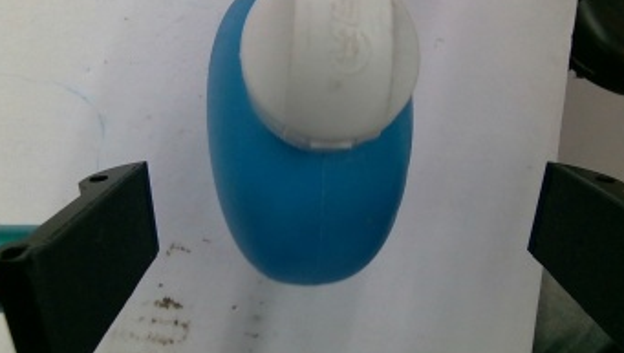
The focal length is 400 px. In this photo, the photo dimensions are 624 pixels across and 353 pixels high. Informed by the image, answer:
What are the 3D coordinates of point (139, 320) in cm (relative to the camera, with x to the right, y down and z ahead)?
(-10.3, 8.7, 23.7)

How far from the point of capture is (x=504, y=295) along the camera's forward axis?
0.27 meters

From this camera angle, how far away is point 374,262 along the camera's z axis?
25.8 cm

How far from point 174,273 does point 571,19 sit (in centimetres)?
33.5

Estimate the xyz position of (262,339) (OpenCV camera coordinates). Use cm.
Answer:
(-3.0, 10.0, 24.5)

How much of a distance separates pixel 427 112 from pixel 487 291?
12.7 cm

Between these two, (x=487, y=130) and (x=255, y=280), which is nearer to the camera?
(x=255, y=280)

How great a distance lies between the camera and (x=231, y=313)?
9.61 inches

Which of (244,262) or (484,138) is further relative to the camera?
(484,138)

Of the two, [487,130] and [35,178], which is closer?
[35,178]

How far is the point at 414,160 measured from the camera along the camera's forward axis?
0.878ft

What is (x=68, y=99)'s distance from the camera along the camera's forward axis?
245 mm

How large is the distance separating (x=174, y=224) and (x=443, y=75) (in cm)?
20.6

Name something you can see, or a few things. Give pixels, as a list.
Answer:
- bottle (313,203)

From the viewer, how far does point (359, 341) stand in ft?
0.83

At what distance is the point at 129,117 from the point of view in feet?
0.81

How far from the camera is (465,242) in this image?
0.876ft

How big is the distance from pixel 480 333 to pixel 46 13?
351 mm
